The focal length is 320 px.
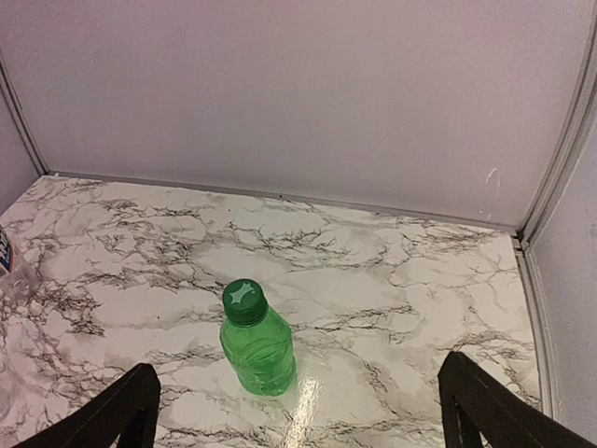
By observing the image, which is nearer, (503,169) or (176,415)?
(176,415)

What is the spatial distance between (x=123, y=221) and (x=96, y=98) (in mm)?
265

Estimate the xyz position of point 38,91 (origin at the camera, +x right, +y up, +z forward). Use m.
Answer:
(-0.604, 0.313, 0.564)

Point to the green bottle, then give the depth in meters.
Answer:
[259,353], 0.237 meters

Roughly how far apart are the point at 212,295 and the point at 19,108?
30.34 inches

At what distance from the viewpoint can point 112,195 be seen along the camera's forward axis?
604 millimetres

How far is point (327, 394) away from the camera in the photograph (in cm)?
30.5

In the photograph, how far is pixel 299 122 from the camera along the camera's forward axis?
1.568ft

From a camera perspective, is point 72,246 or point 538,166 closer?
point 538,166

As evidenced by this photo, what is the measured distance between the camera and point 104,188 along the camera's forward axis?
62.7cm

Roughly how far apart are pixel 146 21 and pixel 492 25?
50.8cm

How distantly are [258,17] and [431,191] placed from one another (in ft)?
1.235

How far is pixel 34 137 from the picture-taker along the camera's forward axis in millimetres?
678

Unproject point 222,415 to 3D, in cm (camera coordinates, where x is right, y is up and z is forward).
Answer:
(-7.1, -20.4, 29.1)

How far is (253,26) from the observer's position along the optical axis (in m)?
0.393

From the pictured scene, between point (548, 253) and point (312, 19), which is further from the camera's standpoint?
point (548, 253)

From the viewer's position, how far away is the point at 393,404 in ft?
0.951

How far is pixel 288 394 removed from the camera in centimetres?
30.8
